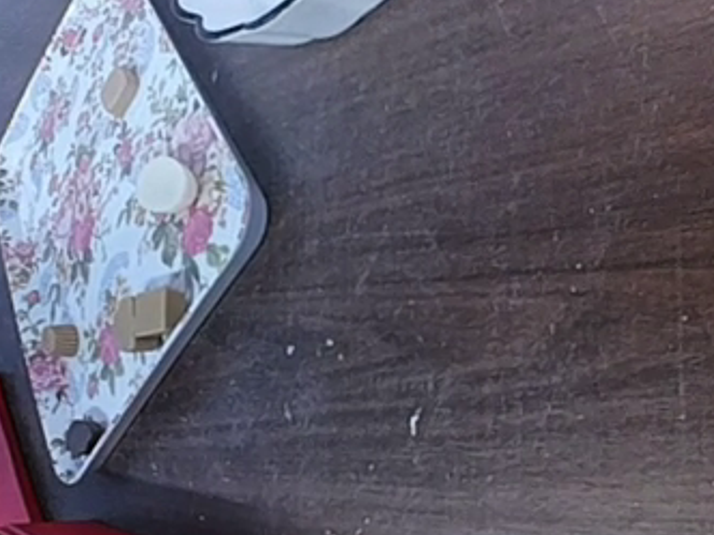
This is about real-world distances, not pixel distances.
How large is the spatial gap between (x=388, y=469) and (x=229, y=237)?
130 mm

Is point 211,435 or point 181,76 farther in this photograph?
point 181,76

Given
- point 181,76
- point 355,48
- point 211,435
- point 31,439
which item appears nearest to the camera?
point 355,48

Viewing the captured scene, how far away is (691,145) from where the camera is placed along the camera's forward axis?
0.616 ft

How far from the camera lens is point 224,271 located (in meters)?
0.299

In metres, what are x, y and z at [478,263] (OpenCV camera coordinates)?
(0.039, -0.001, 0.231)

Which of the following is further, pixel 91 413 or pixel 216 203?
pixel 91 413

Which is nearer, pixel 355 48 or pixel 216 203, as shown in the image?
pixel 355 48

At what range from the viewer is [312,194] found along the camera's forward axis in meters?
0.289

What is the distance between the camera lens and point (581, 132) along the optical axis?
21.3 cm

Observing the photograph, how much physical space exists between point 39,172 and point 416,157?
336 mm

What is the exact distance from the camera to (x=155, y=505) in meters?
0.333

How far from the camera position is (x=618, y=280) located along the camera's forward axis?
0.649 ft

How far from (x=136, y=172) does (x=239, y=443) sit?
0.550ft

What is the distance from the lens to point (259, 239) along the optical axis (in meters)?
0.303

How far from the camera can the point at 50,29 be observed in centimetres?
54.0

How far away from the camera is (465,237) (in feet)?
0.776

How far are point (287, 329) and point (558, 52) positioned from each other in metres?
0.147

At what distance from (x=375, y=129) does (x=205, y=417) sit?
5.78 inches

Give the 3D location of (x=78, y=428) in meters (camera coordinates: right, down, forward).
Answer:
(-0.150, 0.085, 0.366)

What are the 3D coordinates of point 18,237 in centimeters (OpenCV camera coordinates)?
(-24.3, -2.4, 48.6)

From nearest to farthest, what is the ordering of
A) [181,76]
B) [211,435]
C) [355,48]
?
[355,48], [211,435], [181,76]

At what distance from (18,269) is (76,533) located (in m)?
0.213
